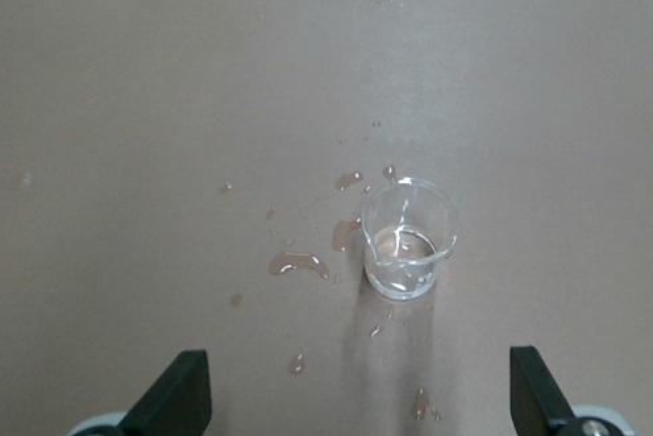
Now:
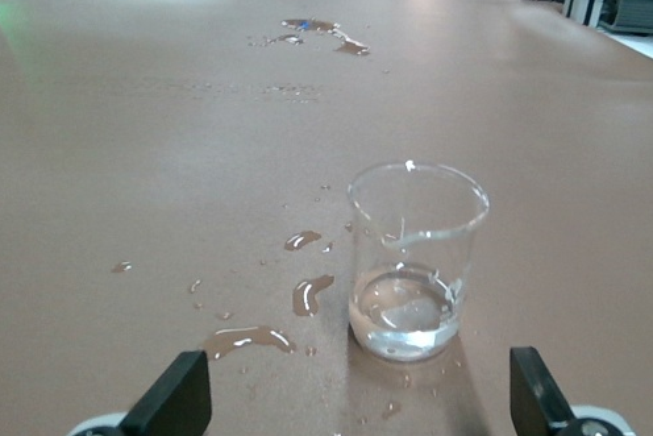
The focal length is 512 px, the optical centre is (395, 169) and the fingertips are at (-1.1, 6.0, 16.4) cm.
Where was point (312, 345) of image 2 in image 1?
[339, 275]
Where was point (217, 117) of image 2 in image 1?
[302, 22]
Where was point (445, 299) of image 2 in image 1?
[428, 266]
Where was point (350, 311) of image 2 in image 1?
[365, 255]
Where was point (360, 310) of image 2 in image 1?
[371, 256]
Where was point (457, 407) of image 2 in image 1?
[417, 337]
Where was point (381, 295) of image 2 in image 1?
[388, 246]
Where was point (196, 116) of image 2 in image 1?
[284, 19]
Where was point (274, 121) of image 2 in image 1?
[349, 31]
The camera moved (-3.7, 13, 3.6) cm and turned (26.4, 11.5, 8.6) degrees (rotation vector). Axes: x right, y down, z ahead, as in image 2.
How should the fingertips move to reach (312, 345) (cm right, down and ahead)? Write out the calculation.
Match in image 1: (339, 275)
Lens distortion: small
Corrected for the turn = (339, 275) rotated by (-26.4, -11.5, -8.6) degrees = (244, 604)
Disparity in y = 604 - 345 = 259 px
Pixels from centre = 604 - 169 = 435 px
Depth = (focal length * move down - pixels from centre * move ahead) / disparity = (512 * 13 - 435 * 3.6) / 259 = (6656 - 1566) / 259 = 5090 / 259 = 19.7 cm
Right of the camera = (x - centre x) * depth / focal length = (312 - 395) * 19.7 / 512 = -3.2 cm
Down from the camera = (y - centre y) * depth / focal length = (345 - 169) * 19.7 / 512 = 6.8 cm
From the fingertips = (right, down, depth) - fingertips = (-3.2, 6.8, 19.7) - (-1.1, 6.0, 16.4) = (-2.1, 0.8, 3.3) cm
Between the fingers? no
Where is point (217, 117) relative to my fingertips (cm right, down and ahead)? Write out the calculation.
Match in image 1: (302, 22)
Lens distortion: small
Corrected for the turn = (302, 22) rotated by (-26.4, -11.5, -8.6) degrees = (188, 286)
Disparity in y = 286 - 117 = 169 px
Pixels from centre = 286 - 169 = 117 px
Depth = (focal length * move down - pixels from centre * move ahead) / disparity = (512 * 13 - 117 * 3.6) / 169 = (6656 - 421.2) / 169 = 6234.8 / 169 = 36.9 cm
Right of the camera = (x - centre x) * depth / focal length = (217 - 395) * 36.9 / 512 = -12.8 cm
Down from the camera = (y - centre y) * depth / focal length = (117 - 169) * 36.9 / 512 = -3.7 cm
From the fingertips = (right, down, depth) - fingertips = (-12.8, -3.7, 36.9) - (-1.1, 6.0, 16.4) = (-11.7, -9.7, 20.5) cm
Between the fingers? no
